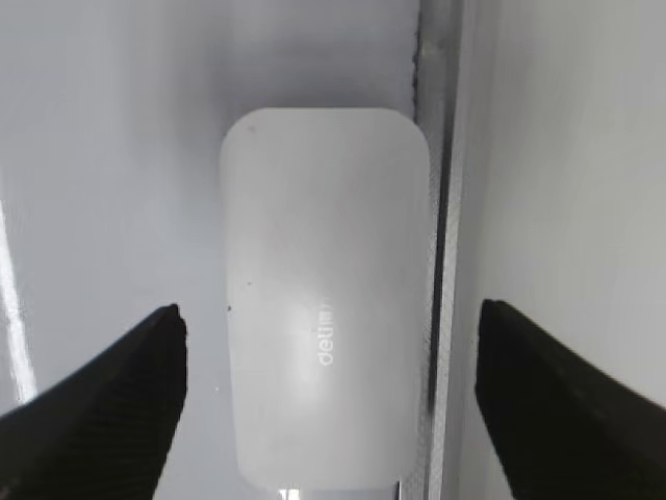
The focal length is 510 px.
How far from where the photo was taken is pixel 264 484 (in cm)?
18.4

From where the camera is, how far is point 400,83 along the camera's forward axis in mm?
173

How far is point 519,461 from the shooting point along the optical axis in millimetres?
98

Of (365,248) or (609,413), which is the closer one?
(609,413)

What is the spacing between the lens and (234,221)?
156mm

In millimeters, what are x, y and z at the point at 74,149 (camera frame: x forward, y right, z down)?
(181, -92, -29)

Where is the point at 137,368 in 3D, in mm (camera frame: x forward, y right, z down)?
(93, -36, 25)

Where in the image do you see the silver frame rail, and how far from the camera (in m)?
[442,207], 0.191 m

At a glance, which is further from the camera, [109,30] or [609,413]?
[109,30]

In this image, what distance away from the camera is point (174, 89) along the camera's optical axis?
17.5 centimetres

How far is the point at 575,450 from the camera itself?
3.02 inches

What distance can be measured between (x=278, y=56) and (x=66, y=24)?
0.070 m

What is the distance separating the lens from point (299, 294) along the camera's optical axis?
0.534 ft

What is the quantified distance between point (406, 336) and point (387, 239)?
3.4 centimetres

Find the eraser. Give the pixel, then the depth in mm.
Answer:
[325,292], 163 mm

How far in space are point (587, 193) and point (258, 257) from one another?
12.4 centimetres

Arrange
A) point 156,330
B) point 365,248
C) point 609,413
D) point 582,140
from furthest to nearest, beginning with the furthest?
point 582,140 → point 365,248 → point 156,330 → point 609,413

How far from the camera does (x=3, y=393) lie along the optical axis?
0.207 meters

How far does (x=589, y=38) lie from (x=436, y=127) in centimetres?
6.0
